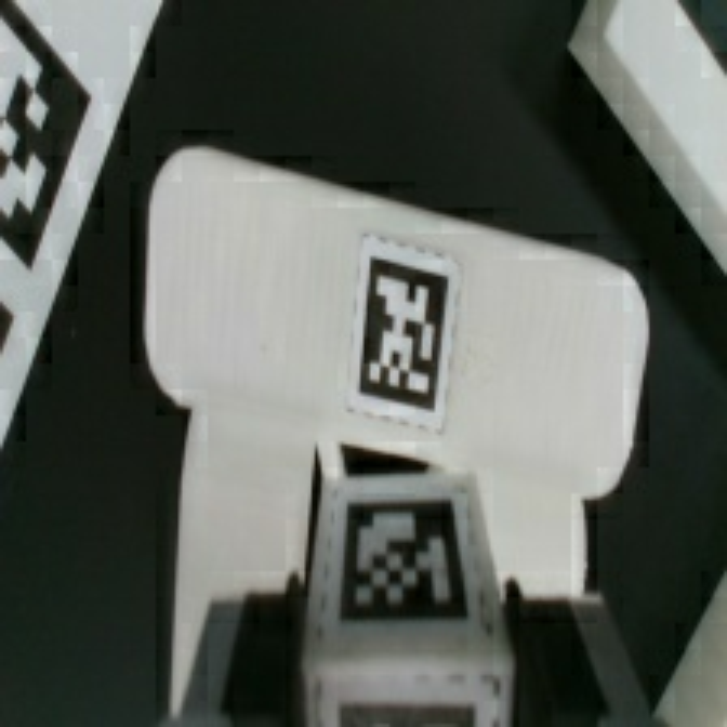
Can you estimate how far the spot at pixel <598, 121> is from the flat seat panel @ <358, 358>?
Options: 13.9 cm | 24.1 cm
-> 13.9 cm
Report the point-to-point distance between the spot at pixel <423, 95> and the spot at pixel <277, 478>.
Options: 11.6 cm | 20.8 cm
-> 11.6 cm
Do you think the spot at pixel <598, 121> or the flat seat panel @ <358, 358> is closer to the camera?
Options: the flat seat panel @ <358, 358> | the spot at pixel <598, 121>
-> the flat seat panel @ <358, 358>
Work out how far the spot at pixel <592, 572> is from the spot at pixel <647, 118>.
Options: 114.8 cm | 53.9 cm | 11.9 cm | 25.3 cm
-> 11.9 cm
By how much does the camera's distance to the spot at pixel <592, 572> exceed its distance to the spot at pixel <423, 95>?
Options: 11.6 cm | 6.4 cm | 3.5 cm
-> 3.5 cm
